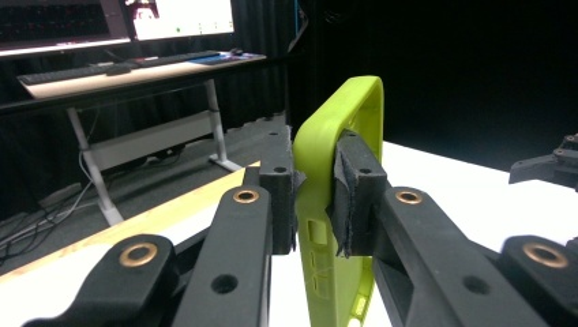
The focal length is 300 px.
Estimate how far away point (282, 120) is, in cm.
273.8
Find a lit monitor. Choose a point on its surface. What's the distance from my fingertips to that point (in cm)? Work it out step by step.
Where the fingertips would meet: at (314, 169), depth: about 11.2 cm
Lit monitor: at (184, 15), depth: about 160.8 cm
Forward = object depth - fingertip depth = 160.8 - 11.2 = 149.6 cm
Right of the fingertips: about -57.7 cm
Down from the fingertips: about -81.3 cm
Total distance = sqrt(forward^2 + right^2 + down^2) = sqrt(149.6^2 + (-57.7)^2 + (-81.3)^2) = 179.8 cm
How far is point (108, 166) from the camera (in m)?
1.616
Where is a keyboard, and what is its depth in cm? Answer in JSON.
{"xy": [102, 67], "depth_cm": 133.5}
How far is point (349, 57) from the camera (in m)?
1.418
